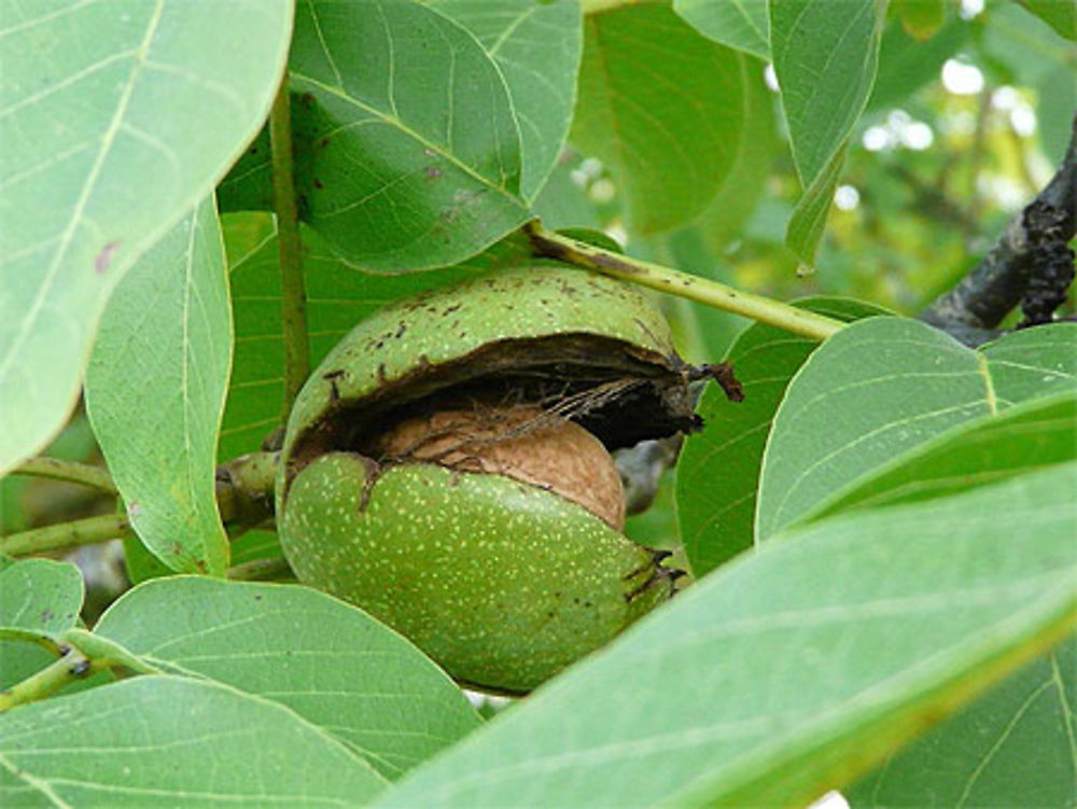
- Test: the split walnut husk near 487,470 width greater than 9 cm?
1: Yes
2: No
- 2
- Which sits closer to the camera, the leaf stem near 289,248 or the large green leaf near 299,660, in this frame?
1: the leaf stem
2: the large green leaf
- 2
- If I'm looking through this camera, how far away is the split walnut husk near 487,470?
1: 92.1 cm
2: 28.6 cm
3: 51.3 cm
4: 165.2 cm
- 2
- Estimate the leaf stem near 289,248's real width, not how big it looks in the image.
- 0.3 cm.
